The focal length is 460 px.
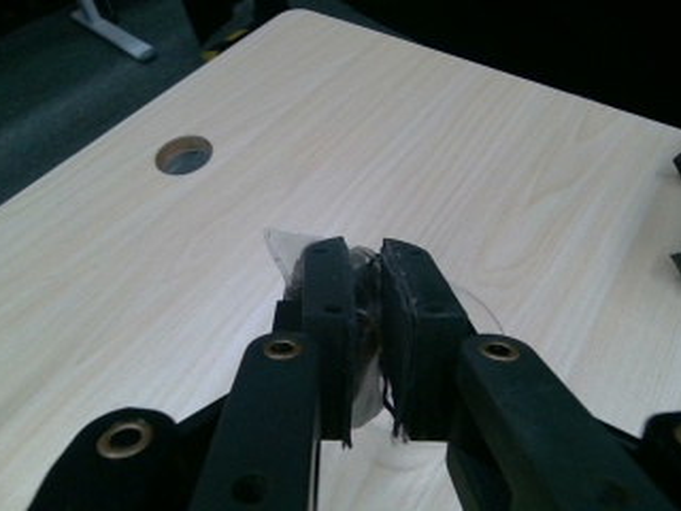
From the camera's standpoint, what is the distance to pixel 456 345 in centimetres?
8.1

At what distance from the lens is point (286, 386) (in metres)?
0.064

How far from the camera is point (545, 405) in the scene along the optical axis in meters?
0.062

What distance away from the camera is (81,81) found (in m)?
1.590

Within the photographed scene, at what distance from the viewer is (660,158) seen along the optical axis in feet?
1.216

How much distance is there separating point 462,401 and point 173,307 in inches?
10.35

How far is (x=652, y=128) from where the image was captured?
0.392 m

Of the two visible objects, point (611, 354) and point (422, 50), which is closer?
point (611, 354)

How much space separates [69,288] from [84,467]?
306mm

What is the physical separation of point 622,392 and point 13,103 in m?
1.902

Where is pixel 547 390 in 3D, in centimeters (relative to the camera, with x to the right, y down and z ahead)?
(2.9, 1.9, 6.4)

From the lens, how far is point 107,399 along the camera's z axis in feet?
0.878

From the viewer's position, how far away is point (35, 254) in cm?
33.3

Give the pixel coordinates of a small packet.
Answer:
(292, 250)

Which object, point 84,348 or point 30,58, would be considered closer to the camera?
point 84,348

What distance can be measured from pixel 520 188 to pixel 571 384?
0.502 ft

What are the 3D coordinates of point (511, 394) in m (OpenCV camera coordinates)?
(0.023, 0.019, 0.063)

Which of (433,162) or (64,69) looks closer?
(433,162)
